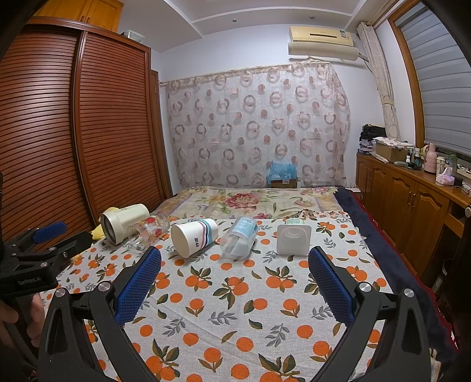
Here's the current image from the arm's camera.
(1) Which direction, right or left, would a robot push the cup at [192, 236] to get it to the brown sliding wardrobe at [82, 145]?
Solution: Left.
(2) Depth from the camera, the orange-print cloth at [215, 318] as reference: is the cup at [192, 236] closer or farther?
Solution: Farther.
(3) Left or right: which way does the orange-print cloth at [215, 318] travel to reach the brown sliding wardrobe at [82, 145] in this shot?
Solution: Left.
(4) Is the cup at [192, 236] under 90 mm wide? Reply YES or NO.
Solution: YES.
(5) quick depth q: does the cup at [192, 236] need to go farther from the cam or closer to the cam to get to the brown sliding wardrobe at [82, 145]?
Solution: Farther.
(6) When the orange-print cloth at [215, 318] is moved to the cup at [192, 236], is the motion up or down in the image?
Solution: Up.
